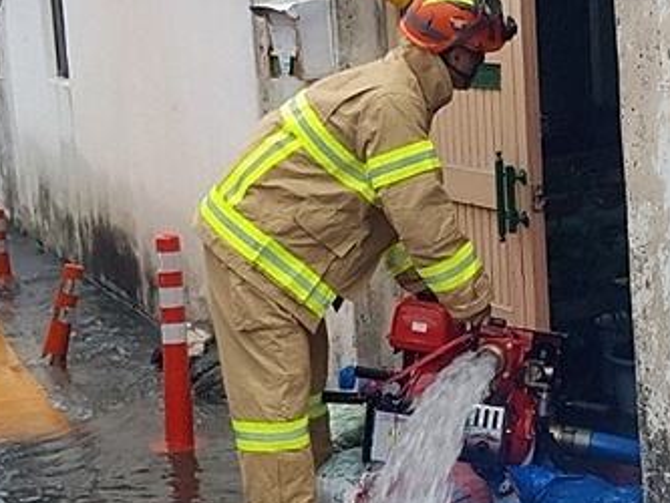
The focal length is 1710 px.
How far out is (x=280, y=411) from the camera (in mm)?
5605

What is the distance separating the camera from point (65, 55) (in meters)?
12.7

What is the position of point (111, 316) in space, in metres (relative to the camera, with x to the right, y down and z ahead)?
(-1.43, 0.42, 11.04)

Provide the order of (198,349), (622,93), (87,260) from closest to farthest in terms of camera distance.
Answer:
1. (622,93)
2. (198,349)
3. (87,260)

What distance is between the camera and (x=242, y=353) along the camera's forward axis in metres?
5.66

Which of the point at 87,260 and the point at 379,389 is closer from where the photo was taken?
the point at 379,389

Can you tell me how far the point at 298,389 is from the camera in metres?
5.62

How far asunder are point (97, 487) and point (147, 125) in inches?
150

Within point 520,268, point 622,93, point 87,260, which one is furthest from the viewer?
point 87,260

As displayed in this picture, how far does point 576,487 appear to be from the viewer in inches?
214

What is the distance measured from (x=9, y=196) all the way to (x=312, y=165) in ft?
35.7

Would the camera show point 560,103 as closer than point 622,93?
No

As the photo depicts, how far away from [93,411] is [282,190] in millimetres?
3193

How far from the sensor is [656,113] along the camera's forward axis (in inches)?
198

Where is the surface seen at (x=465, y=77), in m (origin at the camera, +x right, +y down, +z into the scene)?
(0.42, -0.56, 5.52)

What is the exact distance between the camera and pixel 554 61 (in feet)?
23.0

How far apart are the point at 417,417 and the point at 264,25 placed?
3082 millimetres

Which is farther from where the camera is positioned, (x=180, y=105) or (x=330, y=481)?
(x=180, y=105)

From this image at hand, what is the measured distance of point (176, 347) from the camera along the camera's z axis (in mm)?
7345

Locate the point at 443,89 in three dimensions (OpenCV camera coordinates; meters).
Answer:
(0.35, -0.51, 5.45)

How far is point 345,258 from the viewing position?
221 inches

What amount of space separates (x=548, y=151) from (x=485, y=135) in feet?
0.90

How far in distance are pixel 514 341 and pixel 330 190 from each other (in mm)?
762
